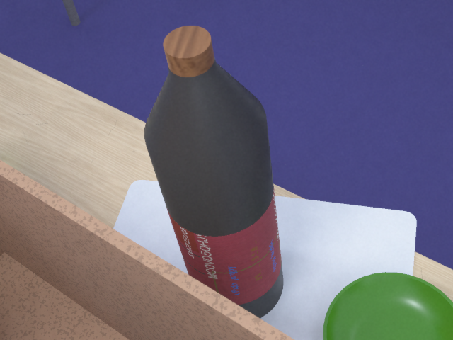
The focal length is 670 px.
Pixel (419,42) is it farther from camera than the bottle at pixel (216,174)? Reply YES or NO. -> YES
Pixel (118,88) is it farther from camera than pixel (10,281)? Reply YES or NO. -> YES
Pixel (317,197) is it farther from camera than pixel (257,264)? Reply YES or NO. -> YES
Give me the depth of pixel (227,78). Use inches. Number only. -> 17.4
